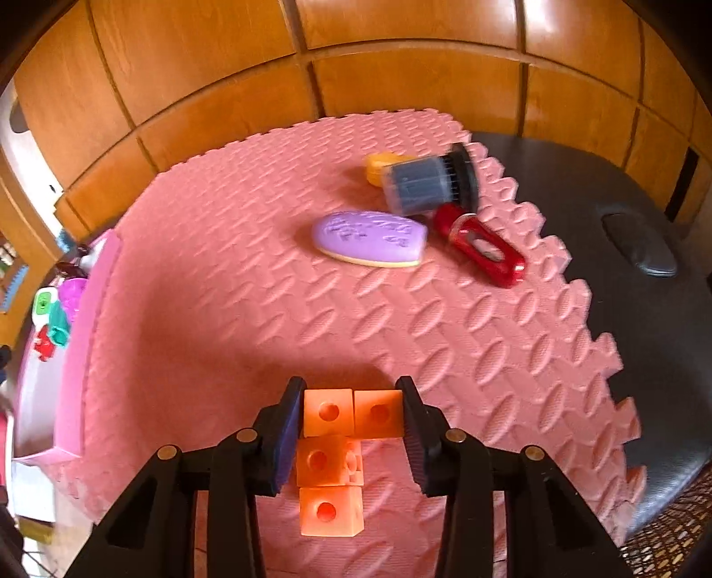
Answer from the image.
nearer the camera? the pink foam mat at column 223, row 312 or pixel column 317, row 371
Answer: Pixel column 317, row 371 is in front.
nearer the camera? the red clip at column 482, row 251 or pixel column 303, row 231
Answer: The red clip at column 482, row 251 is in front.
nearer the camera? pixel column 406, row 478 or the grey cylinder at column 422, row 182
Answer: Pixel column 406, row 478 is in front.
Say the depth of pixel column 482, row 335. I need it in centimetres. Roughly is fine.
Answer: Around 14 centimetres.
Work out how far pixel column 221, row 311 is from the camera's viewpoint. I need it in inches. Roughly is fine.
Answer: I'd estimate 7 inches.
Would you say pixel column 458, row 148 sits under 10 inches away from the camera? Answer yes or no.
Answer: yes
